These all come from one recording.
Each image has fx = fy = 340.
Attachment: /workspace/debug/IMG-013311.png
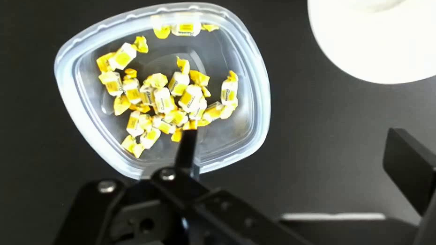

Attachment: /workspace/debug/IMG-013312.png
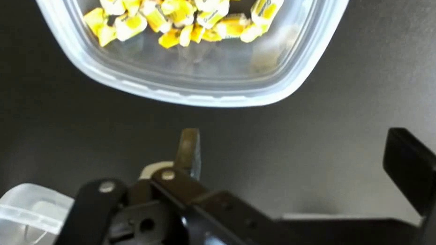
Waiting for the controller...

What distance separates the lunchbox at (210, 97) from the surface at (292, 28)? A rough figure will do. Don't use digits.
Seven centimetres

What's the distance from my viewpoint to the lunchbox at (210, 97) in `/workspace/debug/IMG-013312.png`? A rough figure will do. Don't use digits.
Twenty-five centimetres

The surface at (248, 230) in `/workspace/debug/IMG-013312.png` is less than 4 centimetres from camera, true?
No

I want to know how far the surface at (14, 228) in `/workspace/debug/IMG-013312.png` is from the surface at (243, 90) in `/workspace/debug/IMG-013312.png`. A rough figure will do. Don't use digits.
Forty-five centimetres

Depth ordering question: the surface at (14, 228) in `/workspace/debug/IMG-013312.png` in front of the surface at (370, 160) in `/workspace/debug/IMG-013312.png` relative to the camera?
No

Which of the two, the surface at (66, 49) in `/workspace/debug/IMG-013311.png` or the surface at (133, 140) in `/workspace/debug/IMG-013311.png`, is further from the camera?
The surface at (133, 140) in `/workspace/debug/IMG-013311.png`

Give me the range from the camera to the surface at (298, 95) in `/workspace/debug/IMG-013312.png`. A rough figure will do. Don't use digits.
Thirty centimetres

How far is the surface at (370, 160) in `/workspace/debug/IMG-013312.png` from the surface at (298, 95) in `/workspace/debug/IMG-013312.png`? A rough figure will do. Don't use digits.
Twelve centimetres

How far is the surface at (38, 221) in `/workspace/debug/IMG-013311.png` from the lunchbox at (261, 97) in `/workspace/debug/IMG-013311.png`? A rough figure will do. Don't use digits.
Thirty-seven centimetres

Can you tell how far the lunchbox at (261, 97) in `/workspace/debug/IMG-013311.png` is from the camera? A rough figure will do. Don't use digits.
Thirty-one centimetres

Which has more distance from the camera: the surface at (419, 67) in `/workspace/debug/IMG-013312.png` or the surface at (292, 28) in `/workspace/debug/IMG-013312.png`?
The surface at (419, 67) in `/workspace/debug/IMG-013312.png`

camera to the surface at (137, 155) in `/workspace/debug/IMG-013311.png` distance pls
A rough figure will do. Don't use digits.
Thirty-six centimetres

